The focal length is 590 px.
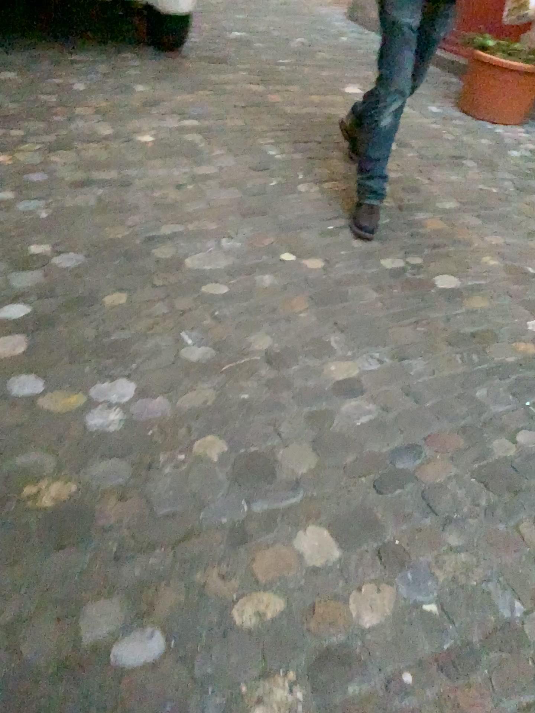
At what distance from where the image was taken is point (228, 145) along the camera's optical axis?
286 centimetres

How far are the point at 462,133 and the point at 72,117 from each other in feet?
7.18

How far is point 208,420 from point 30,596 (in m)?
0.56

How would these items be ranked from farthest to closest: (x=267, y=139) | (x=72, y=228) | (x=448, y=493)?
(x=267, y=139) > (x=72, y=228) > (x=448, y=493)

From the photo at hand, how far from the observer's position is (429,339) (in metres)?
1.88

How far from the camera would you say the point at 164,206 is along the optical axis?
90.5 inches

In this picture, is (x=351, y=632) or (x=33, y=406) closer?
(x=351, y=632)

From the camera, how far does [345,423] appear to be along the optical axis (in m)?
1.55

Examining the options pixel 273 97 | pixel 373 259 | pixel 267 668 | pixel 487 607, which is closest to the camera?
pixel 267 668

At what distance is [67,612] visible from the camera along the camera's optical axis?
1076mm

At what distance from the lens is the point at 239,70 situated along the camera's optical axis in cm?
387

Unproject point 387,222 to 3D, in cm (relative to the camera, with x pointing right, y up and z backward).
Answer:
(50, 53, -246)

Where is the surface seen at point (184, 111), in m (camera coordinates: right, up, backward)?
(-0.44, 1.26, -3.13)

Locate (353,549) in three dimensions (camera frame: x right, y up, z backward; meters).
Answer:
(0.19, -0.43, -1.26)

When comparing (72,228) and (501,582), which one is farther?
(72,228)

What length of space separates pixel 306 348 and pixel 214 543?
70 centimetres

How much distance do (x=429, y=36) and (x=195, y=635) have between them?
2174 mm

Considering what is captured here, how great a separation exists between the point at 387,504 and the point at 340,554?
0.19 meters

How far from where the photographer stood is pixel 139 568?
1.16 meters

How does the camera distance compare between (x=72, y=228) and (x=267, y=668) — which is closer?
(x=267, y=668)

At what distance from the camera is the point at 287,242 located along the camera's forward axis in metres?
2.22

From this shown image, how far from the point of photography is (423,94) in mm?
3871

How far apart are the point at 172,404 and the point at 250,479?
0.29m
